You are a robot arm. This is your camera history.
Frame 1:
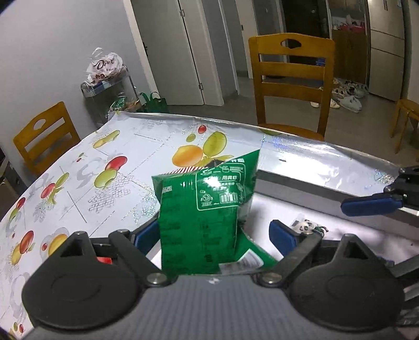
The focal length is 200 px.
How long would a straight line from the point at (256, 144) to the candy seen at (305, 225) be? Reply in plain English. A straight line from the point at (256, 144) to the candy seen at (305, 225) would be 14.7 cm long.
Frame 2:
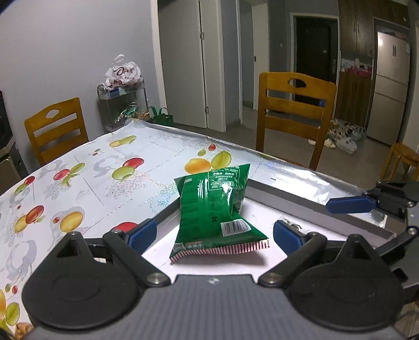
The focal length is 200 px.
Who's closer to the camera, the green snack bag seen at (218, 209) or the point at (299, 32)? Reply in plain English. Between the green snack bag seen at (218, 209) and the point at (299, 32), the one closer to the camera is the green snack bag seen at (218, 209).
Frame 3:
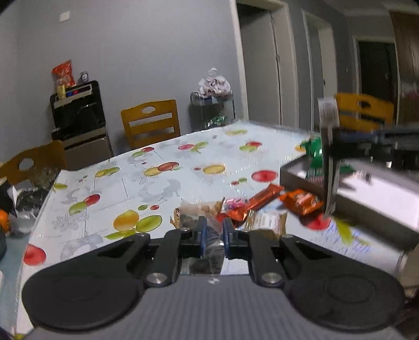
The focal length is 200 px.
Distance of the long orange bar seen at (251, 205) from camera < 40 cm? yes
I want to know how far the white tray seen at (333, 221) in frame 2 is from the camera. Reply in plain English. The camera is separated from the white tray seen at (333, 221) in frame 2 by 23.0 cm.
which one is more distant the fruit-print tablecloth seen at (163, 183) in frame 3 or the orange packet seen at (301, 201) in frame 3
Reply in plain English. Measured from the camera, the farther of the fruit-print tablecloth seen at (163, 183) in frame 3 and the orange packet seen at (301, 201) in frame 3 is the fruit-print tablecloth.
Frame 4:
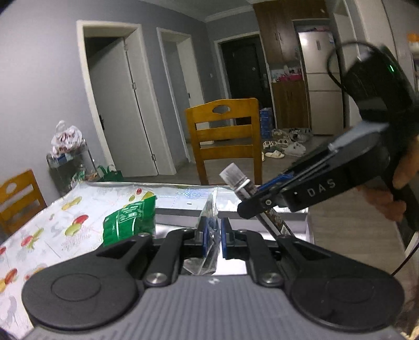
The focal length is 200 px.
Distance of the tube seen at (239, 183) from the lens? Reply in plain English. The tube seen at (239, 183) has a depth from the camera of 20.2 cm.
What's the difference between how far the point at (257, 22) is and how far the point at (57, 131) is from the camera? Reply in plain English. Subtracting the depth of the point at (57, 131) from that of the point at (257, 22) gives 153.8 cm.
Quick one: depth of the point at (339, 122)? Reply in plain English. The camera sees the point at (339, 122) at a depth of 253.4 cm.
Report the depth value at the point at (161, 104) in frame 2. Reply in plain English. The point at (161, 104) in frame 2 has a depth from the camera of 170.5 cm.
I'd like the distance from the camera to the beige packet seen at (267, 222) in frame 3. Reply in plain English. The camera's distance to the beige packet seen at (267, 222) in frame 3 comes out to 24.6 cm.
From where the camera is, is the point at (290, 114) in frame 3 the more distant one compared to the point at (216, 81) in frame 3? yes
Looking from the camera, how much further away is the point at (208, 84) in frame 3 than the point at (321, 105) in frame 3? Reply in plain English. The front-to-back separation from the point at (321, 105) in frame 3 back to the point at (208, 84) in frame 3 is 127.4 cm.
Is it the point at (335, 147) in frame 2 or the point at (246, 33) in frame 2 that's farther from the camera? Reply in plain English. Comparing how far the point at (335, 147) in frame 2 and the point at (246, 33) in frame 2 are from the camera, the farther is the point at (246, 33) in frame 2.
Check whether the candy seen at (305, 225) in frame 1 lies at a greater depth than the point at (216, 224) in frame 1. yes
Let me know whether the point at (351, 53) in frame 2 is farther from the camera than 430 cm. no
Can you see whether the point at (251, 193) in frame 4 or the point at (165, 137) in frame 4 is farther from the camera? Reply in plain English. Depth comparison of the point at (251, 193) in frame 4 and the point at (165, 137) in frame 4: the farther is the point at (165, 137) in frame 4.
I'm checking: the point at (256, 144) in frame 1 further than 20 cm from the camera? yes
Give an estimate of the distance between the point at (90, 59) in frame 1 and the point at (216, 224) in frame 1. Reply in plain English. The point at (90, 59) in frame 1 and the point at (216, 224) in frame 1 sit about 153.2 cm from each other.
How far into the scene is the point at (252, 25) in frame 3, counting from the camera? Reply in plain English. The point at (252, 25) in frame 3 lies at roughly 217.0 cm from the camera.
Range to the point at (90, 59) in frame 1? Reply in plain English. The photo places the point at (90, 59) in frame 1 at a depth of 102.0 cm.
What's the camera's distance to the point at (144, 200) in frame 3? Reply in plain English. The point at (144, 200) in frame 3 sits 39.2 cm from the camera.
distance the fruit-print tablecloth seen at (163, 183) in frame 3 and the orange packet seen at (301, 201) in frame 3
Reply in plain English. The vector from the fruit-print tablecloth seen at (163, 183) in frame 3 to the orange packet seen at (301, 201) in frame 3 has a length of 31.0 cm.
